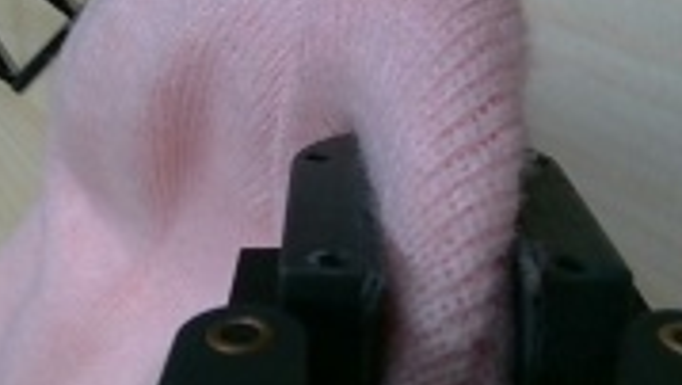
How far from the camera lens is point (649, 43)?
7.92 inches

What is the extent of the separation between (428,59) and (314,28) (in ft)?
0.07

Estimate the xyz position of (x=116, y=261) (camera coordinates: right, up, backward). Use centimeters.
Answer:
(-5.3, -1.6, -19.8)

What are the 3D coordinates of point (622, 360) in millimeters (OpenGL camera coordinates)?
(23, -14, -70)

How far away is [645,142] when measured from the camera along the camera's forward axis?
0.19 metres

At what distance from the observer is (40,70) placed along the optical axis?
297mm

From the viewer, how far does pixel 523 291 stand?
79 millimetres

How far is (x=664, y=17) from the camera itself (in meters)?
0.20

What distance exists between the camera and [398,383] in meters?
0.08

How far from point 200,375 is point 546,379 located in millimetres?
32

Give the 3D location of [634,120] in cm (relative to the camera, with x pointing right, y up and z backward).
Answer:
(6.9, 1.7, -19.6)

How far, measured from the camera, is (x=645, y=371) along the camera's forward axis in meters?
0.07

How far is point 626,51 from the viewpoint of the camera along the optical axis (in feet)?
0.67

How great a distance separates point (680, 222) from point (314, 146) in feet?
0.37

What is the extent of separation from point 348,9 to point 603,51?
0.13m

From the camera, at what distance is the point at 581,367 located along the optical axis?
0.252 ft
